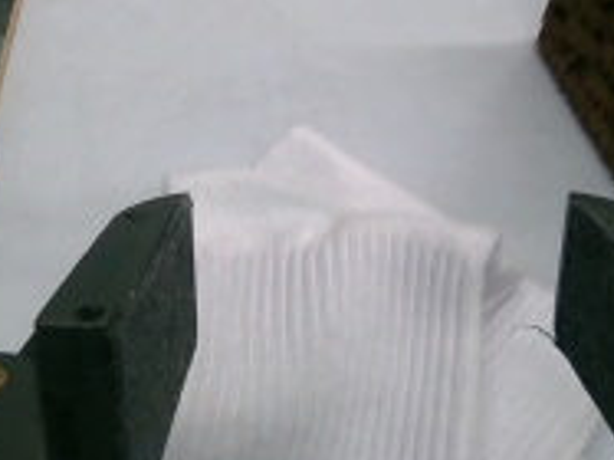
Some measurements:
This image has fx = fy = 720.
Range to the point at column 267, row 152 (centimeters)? 23.4
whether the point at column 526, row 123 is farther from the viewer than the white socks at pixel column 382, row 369 yes
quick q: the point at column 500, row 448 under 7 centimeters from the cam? no
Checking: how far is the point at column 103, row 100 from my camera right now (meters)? 0.243
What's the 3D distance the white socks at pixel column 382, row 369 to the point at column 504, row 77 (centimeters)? 14.3
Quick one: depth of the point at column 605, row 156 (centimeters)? 24.6
